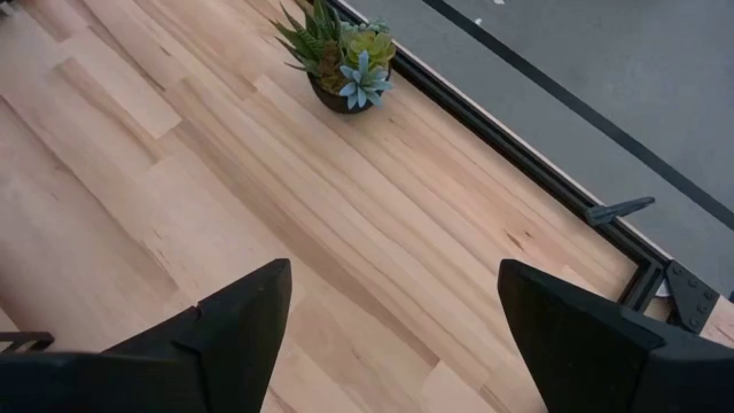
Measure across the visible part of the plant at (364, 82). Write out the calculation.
True size ≈ 5.3 cm
Opposite edges: (346, 96), (383, 69)
Size in the image = √((383 - 346)² + (96 - 69)²) = 46 px
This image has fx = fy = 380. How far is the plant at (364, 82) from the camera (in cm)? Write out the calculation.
Distance from the camera = focal length × true size / size in the image = 380 × 5.3 / 46 = 43.8 cm
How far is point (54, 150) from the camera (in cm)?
44.5
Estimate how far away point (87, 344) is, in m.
0.38
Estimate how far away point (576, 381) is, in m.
0.07
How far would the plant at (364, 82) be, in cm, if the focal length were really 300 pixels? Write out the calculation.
Distance from the camera = focal length × true size / size in the image = 300 × 5.3 / 46 = 34.6 cm
